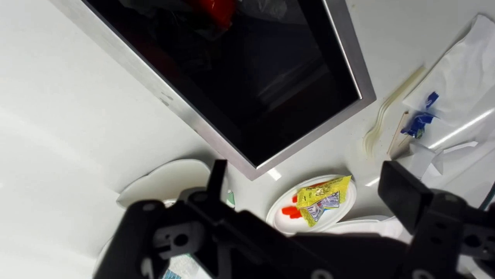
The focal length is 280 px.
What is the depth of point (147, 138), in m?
0.288
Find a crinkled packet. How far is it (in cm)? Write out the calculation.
Position in the image: (322, 197)
Opposite edges: (300, 212), (349, 175)
Size in the image = √((349 − 300)² + (212 − 175)²) = 61 px
Real size ≈ 9.2 cm
Depth = focal length × real size / size in the image = 280 × 9.2 / 61 = 42.2 cm
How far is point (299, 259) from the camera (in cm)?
7.4
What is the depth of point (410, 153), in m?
0.413
